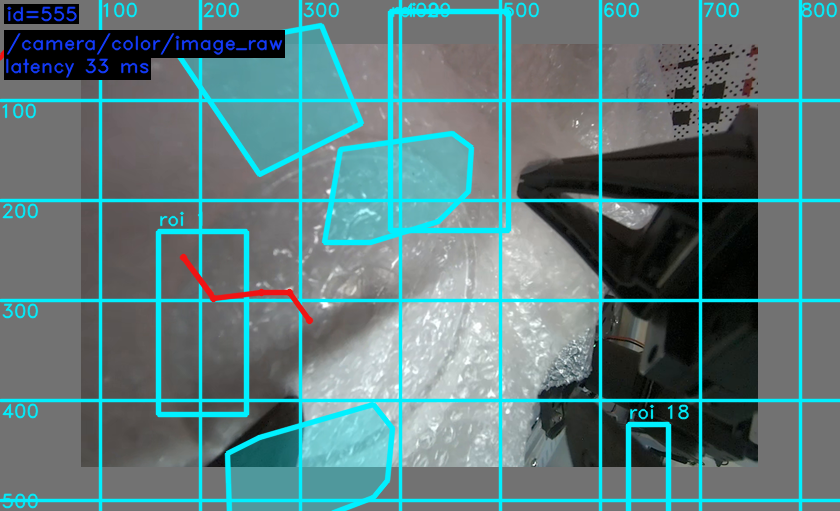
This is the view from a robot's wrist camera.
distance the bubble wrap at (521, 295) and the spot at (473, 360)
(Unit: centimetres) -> 4.8 centimeters
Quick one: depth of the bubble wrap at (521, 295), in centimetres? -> 18.0 centimeters
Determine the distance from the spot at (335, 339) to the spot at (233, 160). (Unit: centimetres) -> 7.1 centimeters
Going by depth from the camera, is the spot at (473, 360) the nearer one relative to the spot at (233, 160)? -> No
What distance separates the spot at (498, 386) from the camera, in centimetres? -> 18.4 centimeters
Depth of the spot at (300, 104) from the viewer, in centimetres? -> 9.1 centimeters
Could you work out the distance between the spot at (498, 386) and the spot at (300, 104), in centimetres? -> 17.5 centimeters
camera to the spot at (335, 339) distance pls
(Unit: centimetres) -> 12.3 centimeters
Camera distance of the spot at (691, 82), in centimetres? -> 40.9 centimeters
